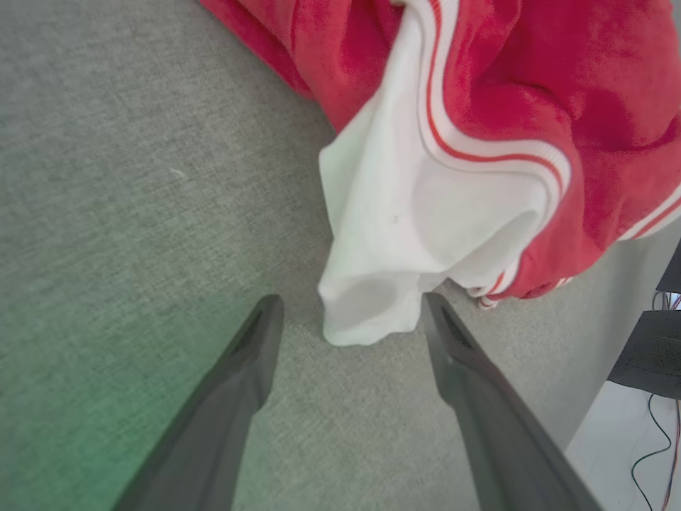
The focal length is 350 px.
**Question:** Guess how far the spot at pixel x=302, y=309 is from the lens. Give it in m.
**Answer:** 0.122

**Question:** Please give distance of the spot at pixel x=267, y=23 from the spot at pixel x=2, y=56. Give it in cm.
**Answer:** 7.0

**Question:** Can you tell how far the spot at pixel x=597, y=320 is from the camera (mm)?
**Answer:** 242

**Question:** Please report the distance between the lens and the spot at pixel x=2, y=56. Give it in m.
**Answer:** 0.087

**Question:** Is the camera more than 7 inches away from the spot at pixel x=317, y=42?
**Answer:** No.

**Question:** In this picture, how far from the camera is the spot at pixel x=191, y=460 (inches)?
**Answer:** 2.3

